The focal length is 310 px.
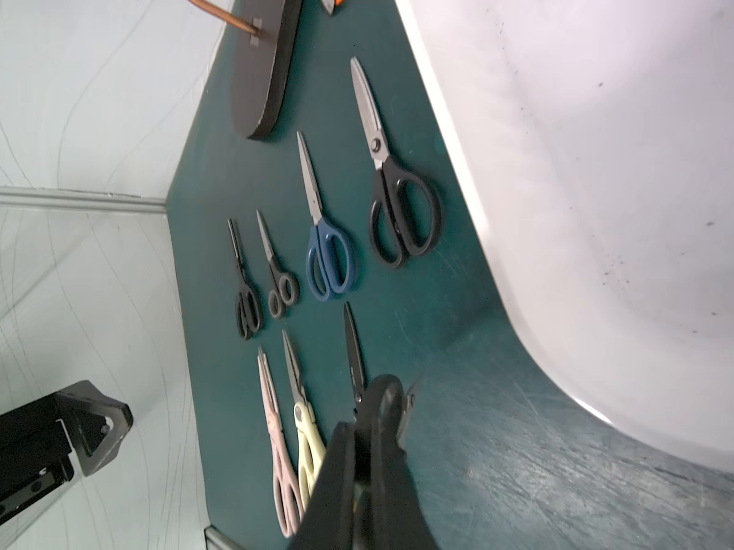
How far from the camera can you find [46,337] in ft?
2.00

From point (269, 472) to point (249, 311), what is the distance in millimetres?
188

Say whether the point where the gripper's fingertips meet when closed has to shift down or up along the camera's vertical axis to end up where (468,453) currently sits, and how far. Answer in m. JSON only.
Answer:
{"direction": "down", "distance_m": 0.054}

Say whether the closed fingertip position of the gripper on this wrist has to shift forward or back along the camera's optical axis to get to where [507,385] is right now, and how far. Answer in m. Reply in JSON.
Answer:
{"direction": "forward", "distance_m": 0.084}

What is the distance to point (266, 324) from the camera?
373 mm

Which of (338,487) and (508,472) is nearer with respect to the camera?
(338,487)

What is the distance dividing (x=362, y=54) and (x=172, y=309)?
2.451 feet

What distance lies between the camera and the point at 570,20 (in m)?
0.15

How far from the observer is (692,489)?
132mm

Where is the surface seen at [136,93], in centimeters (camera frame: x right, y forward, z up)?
(-43.1, 54.1, 31.6)

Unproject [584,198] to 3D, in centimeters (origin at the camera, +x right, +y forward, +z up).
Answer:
(9.7, 14.6, 3.2)

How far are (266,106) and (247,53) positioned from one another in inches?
3.04

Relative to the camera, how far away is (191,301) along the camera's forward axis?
587 millimetres

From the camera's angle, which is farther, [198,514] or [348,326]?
[198,514]

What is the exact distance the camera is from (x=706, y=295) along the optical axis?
123 mm

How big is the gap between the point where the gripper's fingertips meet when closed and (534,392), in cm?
12.0

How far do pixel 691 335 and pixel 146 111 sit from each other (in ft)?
2.60

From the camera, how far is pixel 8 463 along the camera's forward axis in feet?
0.65

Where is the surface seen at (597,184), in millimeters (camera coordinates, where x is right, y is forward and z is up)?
(101, 143, 37)

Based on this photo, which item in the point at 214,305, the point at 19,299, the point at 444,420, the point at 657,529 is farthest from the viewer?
the point at 19,299

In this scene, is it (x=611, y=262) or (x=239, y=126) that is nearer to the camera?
(x=611, y=262)

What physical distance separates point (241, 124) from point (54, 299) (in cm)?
62.8

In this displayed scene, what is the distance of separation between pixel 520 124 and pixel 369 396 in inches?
5.80

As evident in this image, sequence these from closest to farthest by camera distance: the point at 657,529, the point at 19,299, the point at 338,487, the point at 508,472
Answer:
the point at 338,487
the point at 657,529
the point at 508,472
the point at 19,299

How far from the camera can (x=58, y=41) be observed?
43.4 cm

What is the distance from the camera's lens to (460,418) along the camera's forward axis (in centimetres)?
20.0

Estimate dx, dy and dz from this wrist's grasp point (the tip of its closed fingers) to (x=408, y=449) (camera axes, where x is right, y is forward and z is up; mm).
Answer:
(35, 133, -69)
